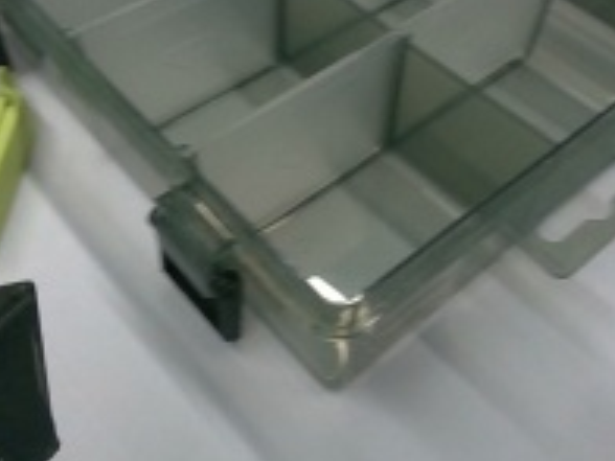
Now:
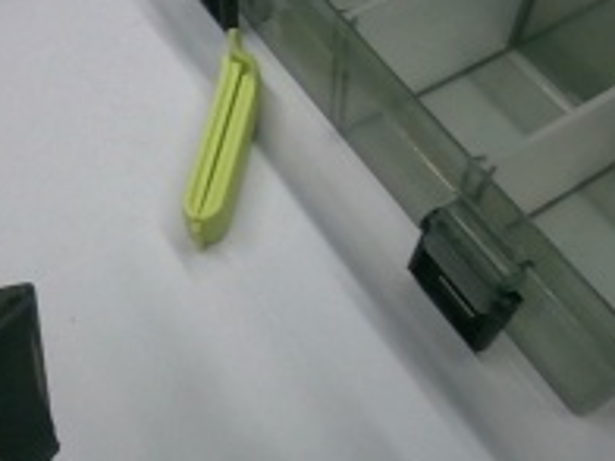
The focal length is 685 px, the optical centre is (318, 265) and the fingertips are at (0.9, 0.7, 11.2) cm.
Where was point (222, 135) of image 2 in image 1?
out of view
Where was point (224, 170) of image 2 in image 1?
out of view
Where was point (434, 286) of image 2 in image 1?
[181, 282]
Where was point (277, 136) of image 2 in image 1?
[49, 164]
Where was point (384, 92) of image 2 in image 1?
[105, 101]
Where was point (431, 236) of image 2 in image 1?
[161, 232]
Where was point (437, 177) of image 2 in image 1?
[151, 172]
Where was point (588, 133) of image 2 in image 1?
[314, 120]
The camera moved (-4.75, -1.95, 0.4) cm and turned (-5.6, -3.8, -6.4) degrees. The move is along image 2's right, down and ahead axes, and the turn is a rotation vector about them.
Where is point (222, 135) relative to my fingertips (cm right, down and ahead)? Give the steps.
Same point in image 1: out of view, so can't triangulate
Depth by eye ≈ 17.6 cm
Right of the camera = (x − centre x) × depth ÷ focal length = (222 − 318) × 17.6 ÷ 685 = -2.5 cm
Down from the camera = (y − centre y) × depth ÷ focal length = (135 − 265) × 17.6 ÷ 685 = -3.3 cm
Offset = (right, down, depth) − fingertips = (-2.5, -3.3, 17.6) − (0.9, 0.7, 11.2) = (-3.4, -4.0, 6.4) cm
Is that point where the fingertips would close? no
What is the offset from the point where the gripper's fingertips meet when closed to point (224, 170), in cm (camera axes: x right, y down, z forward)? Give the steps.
Same point in image 1: out of view, so can't triangulate
Depth by eye ≈ 17.0 cm
Right of the camera = (x − centre x) × depth ÷ focal length = (224 − 318) × 17.0 ÷ 685 = -2.3 cm
Down from the camera = (y − centre y) × depth ÷ focal length = (170 − 265) × 17.0 ÷ 685 = -2.4 cm
Offset = (right, down, depth) − fingertips = (-2.3, -2.4, 17.0) − (0.9, 0.7, 11.2) = (-3.2, -3.1, 5.8) cm
Is that point where the fingertips would close? no
